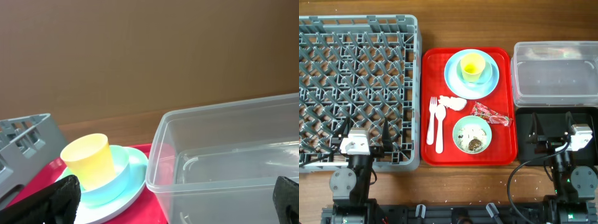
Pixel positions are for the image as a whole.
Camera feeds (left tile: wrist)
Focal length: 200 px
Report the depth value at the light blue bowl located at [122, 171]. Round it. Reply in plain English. Roughly 32 centimetres.
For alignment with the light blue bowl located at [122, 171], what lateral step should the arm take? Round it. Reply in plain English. Estimate: 9 centimetres to the left.
